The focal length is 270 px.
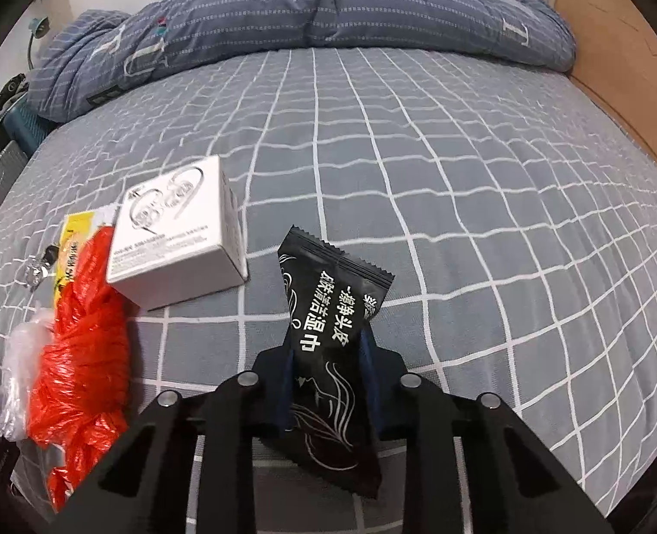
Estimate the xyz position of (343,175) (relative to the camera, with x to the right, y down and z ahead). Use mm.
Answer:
(11, -65, 182)

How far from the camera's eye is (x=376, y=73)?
0.334 m

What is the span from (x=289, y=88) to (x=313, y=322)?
336 millimetres

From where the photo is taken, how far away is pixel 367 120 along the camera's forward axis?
23.3 cm

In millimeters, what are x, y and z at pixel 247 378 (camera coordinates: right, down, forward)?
(-25, 34, 74)

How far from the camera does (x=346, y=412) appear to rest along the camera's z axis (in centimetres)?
9.6

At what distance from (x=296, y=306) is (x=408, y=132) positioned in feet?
0.651

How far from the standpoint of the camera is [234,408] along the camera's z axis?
0.204 ft

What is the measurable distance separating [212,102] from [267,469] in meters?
0.411

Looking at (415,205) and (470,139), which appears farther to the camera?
(470,139)

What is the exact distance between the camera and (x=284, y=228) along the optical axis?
0.516 ft

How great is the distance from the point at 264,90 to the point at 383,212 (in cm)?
28.1

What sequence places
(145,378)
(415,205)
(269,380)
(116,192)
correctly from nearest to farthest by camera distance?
(269,380) → (145,378) → (415,205) → (116,192)

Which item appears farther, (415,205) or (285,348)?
(415,205)

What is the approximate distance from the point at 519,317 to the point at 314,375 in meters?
0.120

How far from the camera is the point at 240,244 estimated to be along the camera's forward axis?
151 millimetres

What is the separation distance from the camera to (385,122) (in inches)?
9.03

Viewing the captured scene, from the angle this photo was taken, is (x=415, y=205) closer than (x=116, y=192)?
Yes

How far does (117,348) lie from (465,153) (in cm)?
28.9

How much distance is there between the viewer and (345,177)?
181mm

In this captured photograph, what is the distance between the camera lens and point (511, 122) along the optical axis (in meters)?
0.245

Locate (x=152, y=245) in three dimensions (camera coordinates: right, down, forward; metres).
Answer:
(-0.087, -0.011, 0.110)

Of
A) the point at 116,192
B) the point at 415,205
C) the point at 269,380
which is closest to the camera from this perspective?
the point at 269,380
